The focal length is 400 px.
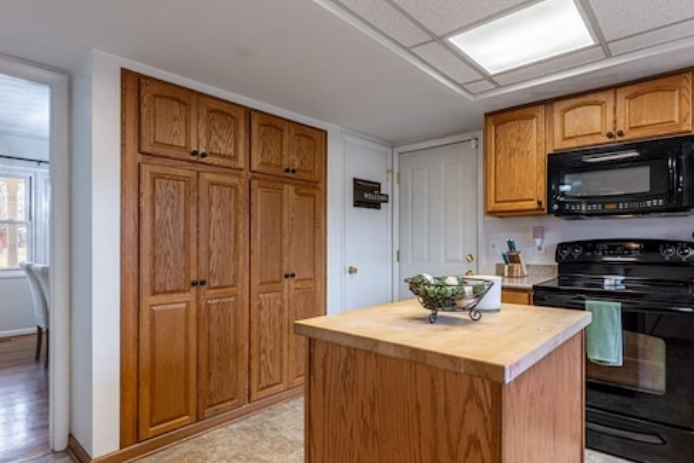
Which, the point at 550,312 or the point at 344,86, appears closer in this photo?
the point at 550,312

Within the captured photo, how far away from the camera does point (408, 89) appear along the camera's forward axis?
265 centimetres

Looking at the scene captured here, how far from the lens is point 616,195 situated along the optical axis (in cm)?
241

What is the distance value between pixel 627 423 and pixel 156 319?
8.86 ft

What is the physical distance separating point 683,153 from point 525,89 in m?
0.95

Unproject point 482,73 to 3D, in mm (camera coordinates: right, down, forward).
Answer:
(828, -960, 2448)

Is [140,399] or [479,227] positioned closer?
[140,399]

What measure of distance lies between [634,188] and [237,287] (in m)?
2.58

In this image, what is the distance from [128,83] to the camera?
2.30 m

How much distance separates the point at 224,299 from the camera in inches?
106

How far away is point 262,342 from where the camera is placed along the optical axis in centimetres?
291

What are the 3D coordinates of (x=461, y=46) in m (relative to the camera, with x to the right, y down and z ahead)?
(0.61, -0.98, 2.14)

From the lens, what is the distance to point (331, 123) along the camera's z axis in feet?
11.3

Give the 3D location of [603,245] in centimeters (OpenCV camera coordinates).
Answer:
(177, 10, 269)

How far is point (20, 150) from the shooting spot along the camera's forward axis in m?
4.95

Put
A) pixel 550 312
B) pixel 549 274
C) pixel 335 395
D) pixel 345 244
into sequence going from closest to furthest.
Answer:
pixel 335 395, pixel 550 312, pixel 549 274, pixel 345 244

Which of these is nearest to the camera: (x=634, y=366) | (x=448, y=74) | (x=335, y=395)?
(x=335, y=395)

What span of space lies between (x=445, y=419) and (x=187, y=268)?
6.50 feet

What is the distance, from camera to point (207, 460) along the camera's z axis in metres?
2.22

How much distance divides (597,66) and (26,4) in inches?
111

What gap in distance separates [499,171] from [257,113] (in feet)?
5.89

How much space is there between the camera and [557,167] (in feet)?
8.60

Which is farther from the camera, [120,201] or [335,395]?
[120,201]
